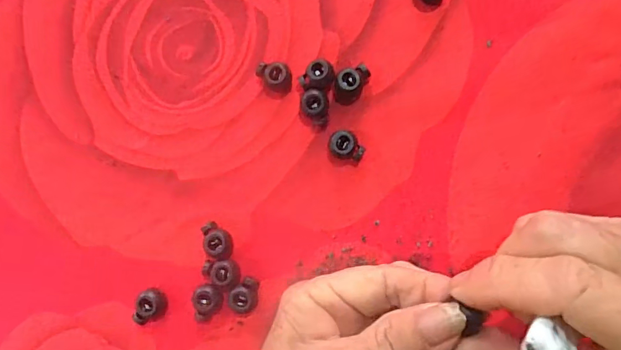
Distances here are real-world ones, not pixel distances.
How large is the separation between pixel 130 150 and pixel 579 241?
222 mm

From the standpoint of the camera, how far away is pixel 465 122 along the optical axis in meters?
0.229

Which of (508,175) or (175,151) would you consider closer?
(508,175)

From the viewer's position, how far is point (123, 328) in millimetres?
244

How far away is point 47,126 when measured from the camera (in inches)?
10.05

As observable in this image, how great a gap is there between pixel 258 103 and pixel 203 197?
6.1 cm

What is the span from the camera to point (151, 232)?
9.66 inches

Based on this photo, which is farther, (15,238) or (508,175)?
(15,238)

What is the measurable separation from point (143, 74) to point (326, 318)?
0.169 m

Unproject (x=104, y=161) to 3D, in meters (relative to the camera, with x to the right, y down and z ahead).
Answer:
(-0.118, -0.007, 0.252)

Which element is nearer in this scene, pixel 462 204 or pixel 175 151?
pixel 462 204

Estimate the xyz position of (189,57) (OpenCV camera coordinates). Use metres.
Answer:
(-0.069, -0.067, 0.250)

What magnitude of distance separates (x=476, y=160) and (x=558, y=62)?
0.067 metres

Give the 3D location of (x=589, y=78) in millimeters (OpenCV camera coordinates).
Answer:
(144, -49, 226)

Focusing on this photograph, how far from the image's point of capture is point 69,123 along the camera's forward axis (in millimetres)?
255

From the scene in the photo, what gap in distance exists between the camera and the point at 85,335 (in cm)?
24.5

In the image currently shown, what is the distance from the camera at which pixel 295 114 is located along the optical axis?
0.801ft

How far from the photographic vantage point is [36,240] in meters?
0.251

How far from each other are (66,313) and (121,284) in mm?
35

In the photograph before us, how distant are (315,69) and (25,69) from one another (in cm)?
17.2

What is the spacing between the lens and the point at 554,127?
226 millimetres
